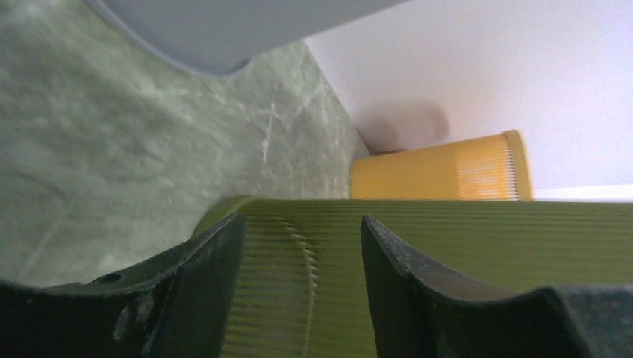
Estimate the distance from the camera to the spot at pixel (186, 323). Measure in inches. Use a full sentence. Judging by eye, the spot at pixel (186, 323) is 3.2 inches from the camera.
distance from camera to the spot at pixel (475, 289) (inches)? Use a full sentence. Seen from the camera, the spot at pixel (475, 289) lies at a depth of 2.6 inches.
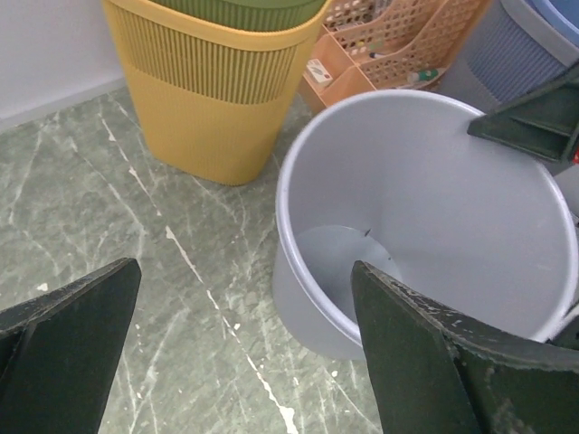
Estimate the distance from the camera to the spot at pixel (354, 243). Measure in inches. Use a full sentence. Judging by eye, the spot at pixel (354, 243) is 23.3 inches from the camera.
distance from camera to the spot at pixel (5, 45) (inches)? Use a full sentence. Seen from the camera, the spot at pixel (5, 45) lies at a depth of 19.8 inches.
